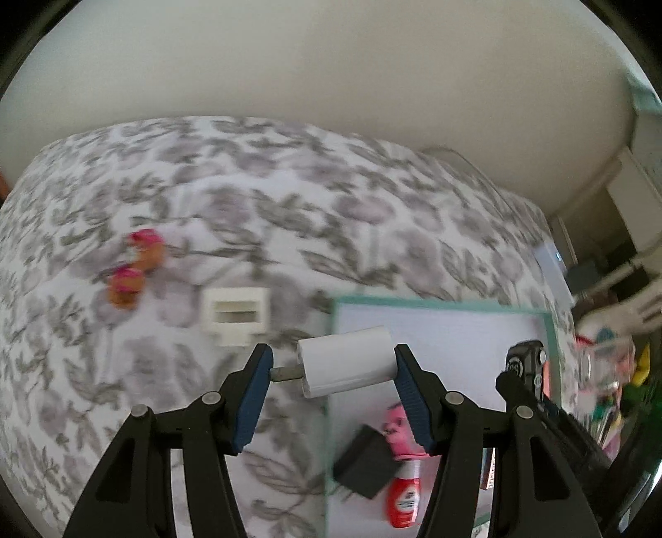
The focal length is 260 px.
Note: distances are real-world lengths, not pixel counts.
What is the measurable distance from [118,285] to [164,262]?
0.05 m

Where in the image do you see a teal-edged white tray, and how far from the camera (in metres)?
[438, 304], 0.216 metres

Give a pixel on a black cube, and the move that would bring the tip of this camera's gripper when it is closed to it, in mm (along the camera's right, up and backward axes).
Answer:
(366, 466), offset (27, -96, -18)

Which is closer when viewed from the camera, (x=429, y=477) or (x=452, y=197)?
(x=429, y=477)

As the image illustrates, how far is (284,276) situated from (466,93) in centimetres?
37.6

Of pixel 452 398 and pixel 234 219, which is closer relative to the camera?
pixel 452 398

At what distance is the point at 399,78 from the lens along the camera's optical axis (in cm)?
26.7

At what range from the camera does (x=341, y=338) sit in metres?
0.11

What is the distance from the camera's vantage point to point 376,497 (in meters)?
0.16

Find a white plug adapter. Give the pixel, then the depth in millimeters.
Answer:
(346, 367), 105 millimeters

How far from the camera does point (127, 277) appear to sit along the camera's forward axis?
175 millimetres

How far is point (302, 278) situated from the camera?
0.723 feet

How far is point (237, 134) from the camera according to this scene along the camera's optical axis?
301 millimetres

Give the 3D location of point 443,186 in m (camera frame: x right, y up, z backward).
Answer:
(0.166, 0.144, -0.325)

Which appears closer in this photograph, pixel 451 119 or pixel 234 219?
pixel 234 219

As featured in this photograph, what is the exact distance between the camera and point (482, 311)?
23.0cm

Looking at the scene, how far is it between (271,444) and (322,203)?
241mm

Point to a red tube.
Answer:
(403, 499)

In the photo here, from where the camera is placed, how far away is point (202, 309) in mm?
203

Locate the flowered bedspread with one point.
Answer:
(248, 207)

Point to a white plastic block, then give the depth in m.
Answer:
(234, 313), 0.185 m

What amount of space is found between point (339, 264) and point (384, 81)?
0.938 feet

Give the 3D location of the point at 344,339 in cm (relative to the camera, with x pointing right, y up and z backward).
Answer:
(0.7, -2.5, -11.2)
